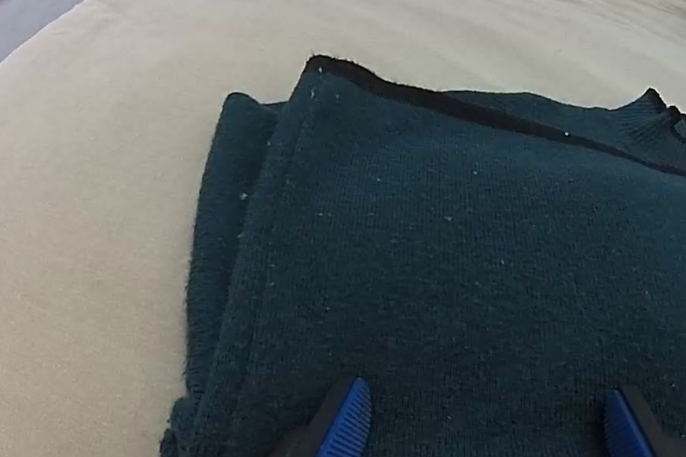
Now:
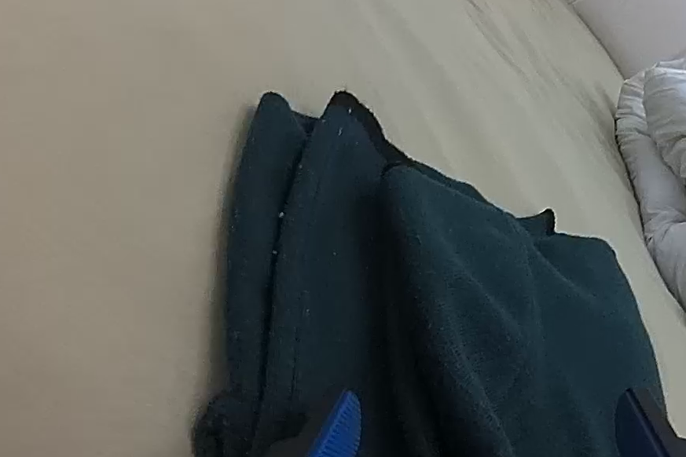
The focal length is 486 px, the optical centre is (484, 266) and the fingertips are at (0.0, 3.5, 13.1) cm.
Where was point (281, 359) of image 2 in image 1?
[229, 341]
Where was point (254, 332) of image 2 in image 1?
[209, 322]
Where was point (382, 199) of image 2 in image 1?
[389, 142]
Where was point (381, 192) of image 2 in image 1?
[387, 136]
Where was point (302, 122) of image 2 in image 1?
[276, 107]
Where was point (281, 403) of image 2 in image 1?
[225, 392]
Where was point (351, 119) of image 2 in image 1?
[325, 77]
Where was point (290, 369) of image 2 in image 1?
[239, 350]
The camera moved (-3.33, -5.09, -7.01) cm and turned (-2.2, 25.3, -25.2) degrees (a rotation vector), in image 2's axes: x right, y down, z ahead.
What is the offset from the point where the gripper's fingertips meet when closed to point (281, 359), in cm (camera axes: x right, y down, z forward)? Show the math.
In image 1: (229, 341)
Lens distortion: large, but it mostly cancels out here
Without the rotation = (229, 341) rotated by (2.2, -25.3, 25.2) degrees = (-161, 121)
Shift in x = -161 - 281 = -442 px
Pixels from centre = -161 - 484 = -645 px
Depth = (focal length * move right - pixels from centre * move ahead) / shift = (486 * (-3.33) - (-645) * (-7.01)) / (-442) = (-1618.38 - 4521.45) / (-442) = -6139.83 / (-442) = 13.9 cm
Right of the camera ~ -6.3 cm
Down from the camera ~ 2.9 cm
Offset = (right, down, depth) - fingertips = (-6.3, 2.9, 13.9) - (0.0, 3.5, 13.1) = (-6.3, -0.6, 0.8) cm
Between the fingers? no
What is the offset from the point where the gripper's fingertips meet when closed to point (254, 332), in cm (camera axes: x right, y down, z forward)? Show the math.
In image 1: (209, 322)
Lens distortion: large, but it mostly cancels out here
Without the rotation = (209, 322) rotated by (2.2, -25.3, 25.2) degrees = (-189, 79)
Shift in x = -189 - 254 = -443 px
Pixels from centre = -189 - 484 = -673 px
Depth = (focal length * move right - pixels from centre * move ahead) / shift = (486 * (-3.33) - (-673) * (-7.01)) / (-443) = (-1618.38 - 4717.73) / (-443) = -6336.11 / (-443) = 14.3 cm
Right of the camera ~ -7.4 cm
Down from the camera ~ 2.1 cm
Offset = (right, down, depth) - fingertips = (-7.4, 2.1, 14.3) - (0.0, 3.5, 13.1) = (-7.4, -1.4, 1.2) cm
Between the fingers? no
